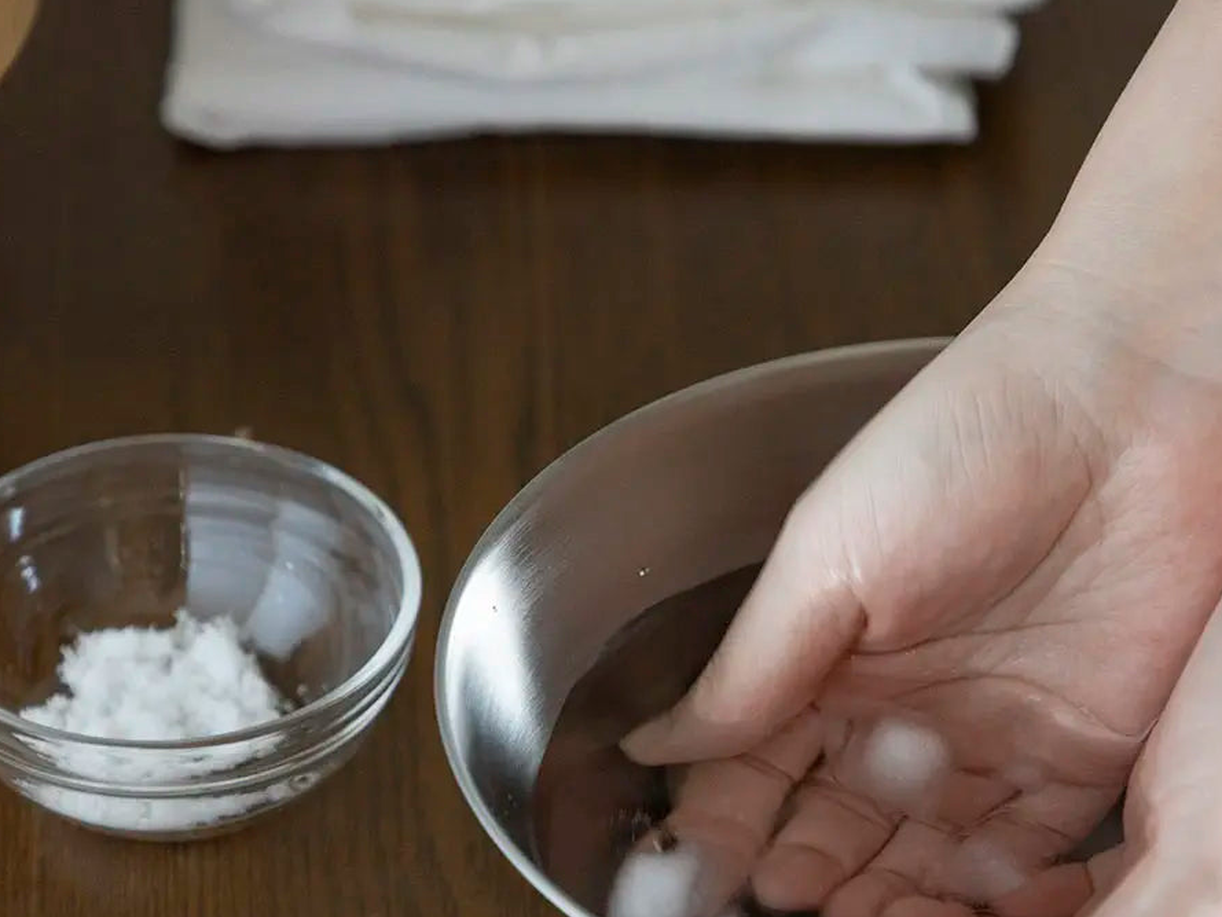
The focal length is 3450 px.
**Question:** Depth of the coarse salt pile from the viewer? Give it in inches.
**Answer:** 29.2in

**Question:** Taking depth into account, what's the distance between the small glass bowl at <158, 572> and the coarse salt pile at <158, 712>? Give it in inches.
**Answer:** 2.2in

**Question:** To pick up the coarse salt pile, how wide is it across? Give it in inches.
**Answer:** 2.2in

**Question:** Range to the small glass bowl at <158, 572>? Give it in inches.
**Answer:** 31.0in

